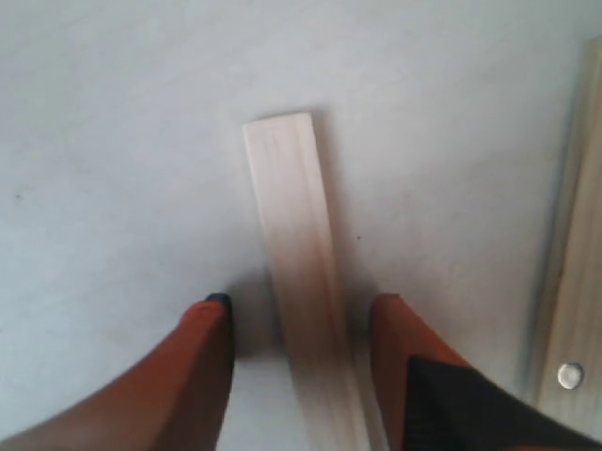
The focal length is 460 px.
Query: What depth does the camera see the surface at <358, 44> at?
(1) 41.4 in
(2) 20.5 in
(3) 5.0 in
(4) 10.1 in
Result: (3)
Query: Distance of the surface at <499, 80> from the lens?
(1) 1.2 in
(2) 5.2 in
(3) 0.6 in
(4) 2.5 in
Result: (2)
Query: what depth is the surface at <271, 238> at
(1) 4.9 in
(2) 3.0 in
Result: (1)
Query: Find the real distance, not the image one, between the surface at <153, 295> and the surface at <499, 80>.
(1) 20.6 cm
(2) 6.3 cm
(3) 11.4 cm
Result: (3)
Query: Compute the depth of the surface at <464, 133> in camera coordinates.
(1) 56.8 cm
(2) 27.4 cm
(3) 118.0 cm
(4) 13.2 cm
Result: (4)
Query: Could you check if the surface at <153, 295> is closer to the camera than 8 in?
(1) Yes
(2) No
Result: (1)
